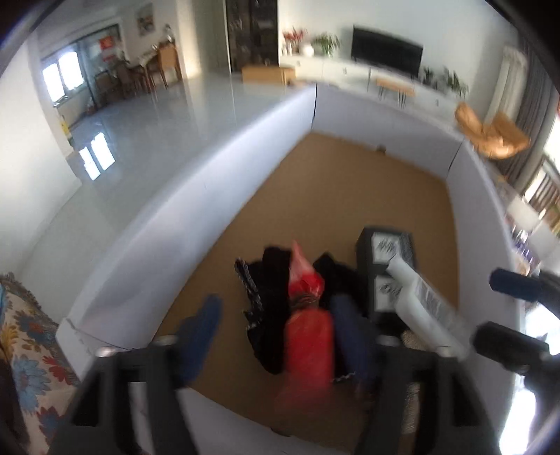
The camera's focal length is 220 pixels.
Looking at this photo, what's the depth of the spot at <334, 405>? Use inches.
5.5 in
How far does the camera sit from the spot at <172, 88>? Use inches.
95.4 in
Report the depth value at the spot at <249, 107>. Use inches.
66.5 in
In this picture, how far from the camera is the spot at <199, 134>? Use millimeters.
1424 mm
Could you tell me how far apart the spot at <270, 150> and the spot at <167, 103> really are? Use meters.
2.661 m
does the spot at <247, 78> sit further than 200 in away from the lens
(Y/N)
N
